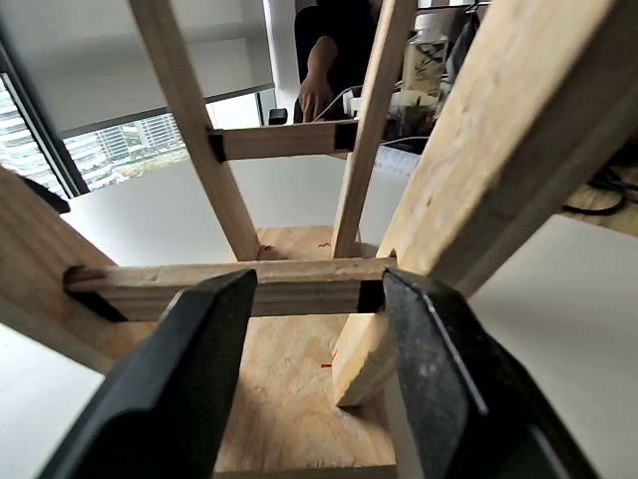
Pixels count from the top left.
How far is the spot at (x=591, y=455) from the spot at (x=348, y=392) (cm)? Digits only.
15.3

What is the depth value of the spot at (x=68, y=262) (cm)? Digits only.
12.5

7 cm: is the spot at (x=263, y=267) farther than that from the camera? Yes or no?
Yes.

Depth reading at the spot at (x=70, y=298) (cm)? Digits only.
12.4

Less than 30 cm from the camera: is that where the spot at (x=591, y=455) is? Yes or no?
Yes.

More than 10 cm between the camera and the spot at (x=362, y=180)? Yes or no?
Yes.

